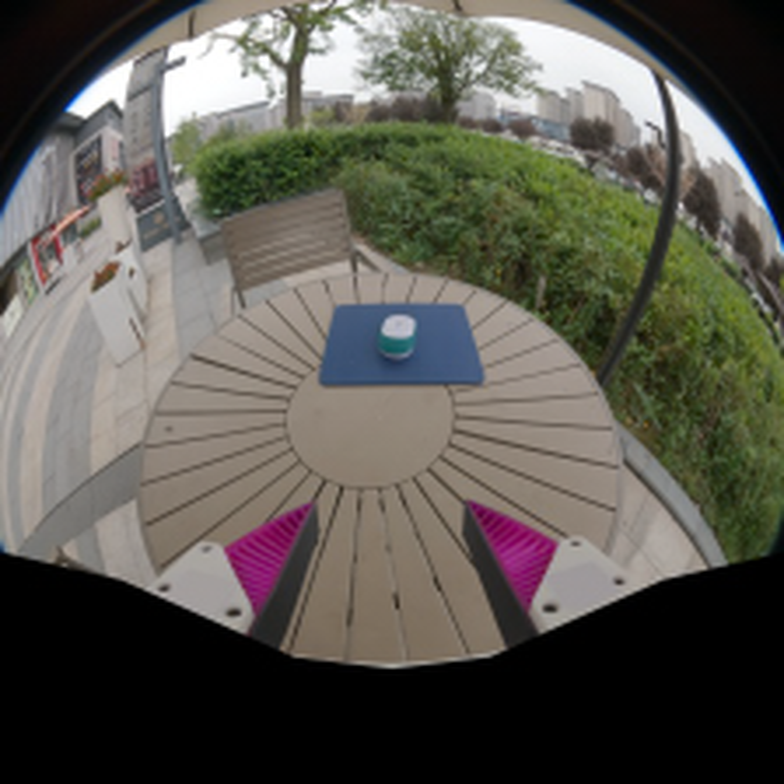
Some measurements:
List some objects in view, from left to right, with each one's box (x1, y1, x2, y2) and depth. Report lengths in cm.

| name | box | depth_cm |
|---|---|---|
| brown wooden chair | [220, 189, 374, 308] | 92.9 |
| blue mat | [318, 304, 483, 385] | 50.0 |
| teal and white container | [378, 315, 416, 360] | 47.3 |

